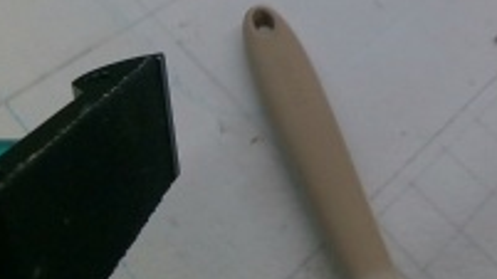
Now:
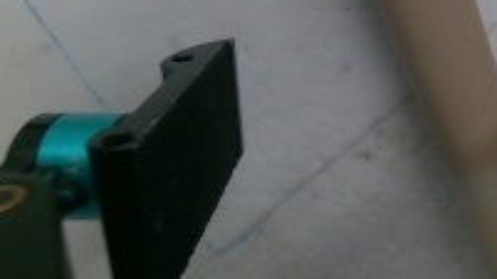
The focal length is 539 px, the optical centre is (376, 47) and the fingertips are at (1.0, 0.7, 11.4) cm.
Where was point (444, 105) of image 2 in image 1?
[344, 243]
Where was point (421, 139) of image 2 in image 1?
[333, 269]
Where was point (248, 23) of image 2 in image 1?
[220, 205]
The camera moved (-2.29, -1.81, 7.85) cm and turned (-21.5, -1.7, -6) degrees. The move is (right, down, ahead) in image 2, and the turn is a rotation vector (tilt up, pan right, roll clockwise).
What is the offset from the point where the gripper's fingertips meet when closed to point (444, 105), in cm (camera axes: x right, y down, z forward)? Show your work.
Match in image 1: (344, 243)
Lens distortion: small
Corrected for the turn = (344, 243) rotated by (21.5, 1.7, 6) degrees = (353, 30)
Shift in x = 353 - 444 = -91 px
Pixels from centre = 353 - 376 = -23 px
Depth = (focal length * move right - pixels from centre * move ahead) / shift = (539 * (-2.29) - (-23) * 7.85) / (-91) = (-1234.31 - (-180.55)) / (-91) = -1053.76 / (-91) = 11.6 cm
Right of the camera = (x - centre x) * depth / focal length = (444 - 376) * 11.6 / 539 = 1.5 cm
Down from the camera = (y - centre y) * depth / focal length = (105 - 47) * 11.6 / 539 = 1.2 cm
Offset = (right, down, depth) - fingertips = (1.5, 1.2, 11.6) - (1.0, 0.7, 11.4) = (0.5, 0.5, 0.2) cm
Between the fingers? yes
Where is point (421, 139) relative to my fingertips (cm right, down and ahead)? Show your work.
Match in image 1: (333, 269)
Lens distortion: small
Corrected for the turn = (333, 269) rotated by (21.5, 1.7, 6) degrees = (341, 51)
Shift in y = 51 - 139 = -88 px
Pixels from centre = 51 - 47 = 4 px
Depth = (focal length * move down - pixels from centre * move ahead) / shift = (539 * (-1.81) - 4 * 7.85) / (-88) = (-975.59 - 31.4) / (-88) = -1006.99 / (-88) = 11.4 cm
Right of the camera = (x - centre x) * depth / focal length = (421 - 376) * 11.4 / 539 = 1.0 cm
Down from the camera = (y - centre y) * depth / focal length = (139 - 47) * 11.4 / 539 = 1.9 cm
Offset = (right, down, depth) - fingertips = (1.0, 1.9, 11.4) - (1.0, 0.7, 11.4) = (0.0, 1.2, 0.0) cm
Between the fingers? maybe
